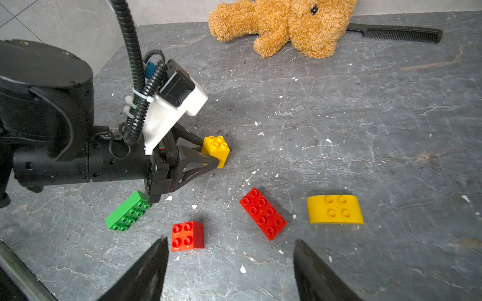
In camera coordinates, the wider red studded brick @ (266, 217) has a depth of 23.1 centimeters.
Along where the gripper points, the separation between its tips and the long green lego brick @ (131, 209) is 14.0 centimeters.
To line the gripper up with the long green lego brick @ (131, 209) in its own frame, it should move 16.4 centimeters to the left and 11.2 centimeters down.
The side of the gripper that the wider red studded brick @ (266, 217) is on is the right.
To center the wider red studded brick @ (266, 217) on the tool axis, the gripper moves 4.6 centimeters to the right and 9.2 centimeters down.
